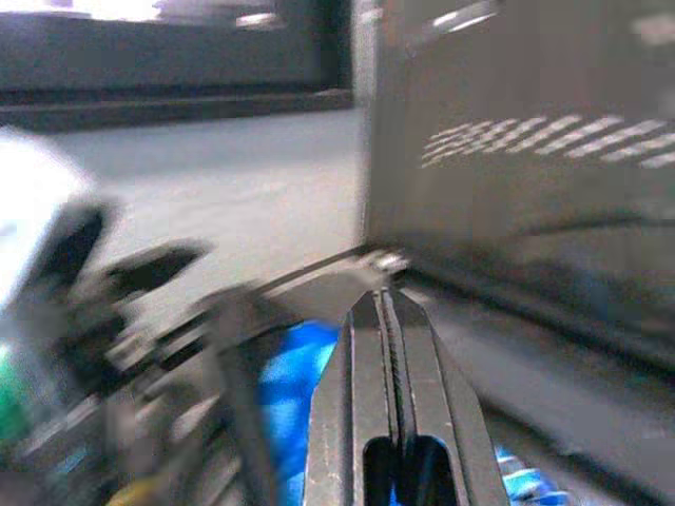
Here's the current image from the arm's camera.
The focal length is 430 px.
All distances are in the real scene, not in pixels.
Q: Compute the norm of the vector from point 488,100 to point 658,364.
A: 8.8 inches
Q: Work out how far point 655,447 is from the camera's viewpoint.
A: 10.4 inches
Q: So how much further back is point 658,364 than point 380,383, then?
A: 8.1 inches
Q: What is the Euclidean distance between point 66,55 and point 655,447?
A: 23.9 inches
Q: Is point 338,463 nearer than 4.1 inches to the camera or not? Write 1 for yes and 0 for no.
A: 1
